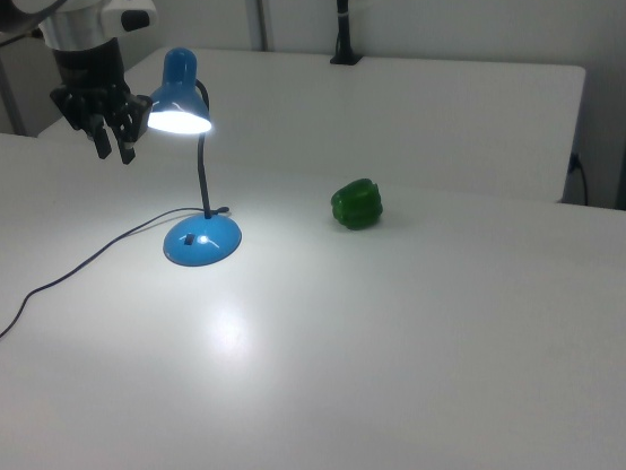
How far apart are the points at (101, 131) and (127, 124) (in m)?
0.044
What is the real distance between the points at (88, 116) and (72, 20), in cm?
15.0
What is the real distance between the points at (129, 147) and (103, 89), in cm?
8.8
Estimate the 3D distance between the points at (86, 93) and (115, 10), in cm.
12.5
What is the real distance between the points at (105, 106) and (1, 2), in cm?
21.3
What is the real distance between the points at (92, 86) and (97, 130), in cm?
10.3
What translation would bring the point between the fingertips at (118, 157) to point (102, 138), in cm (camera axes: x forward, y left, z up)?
-1.2, 1.8, 2.4
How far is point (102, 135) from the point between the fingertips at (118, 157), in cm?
3.7
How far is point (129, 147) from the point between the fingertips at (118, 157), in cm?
4.1
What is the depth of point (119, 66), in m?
0.813
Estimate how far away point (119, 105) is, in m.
0.833
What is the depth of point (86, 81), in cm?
79.4
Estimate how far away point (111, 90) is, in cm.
82.0
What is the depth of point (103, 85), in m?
0.802
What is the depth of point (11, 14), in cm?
64.7
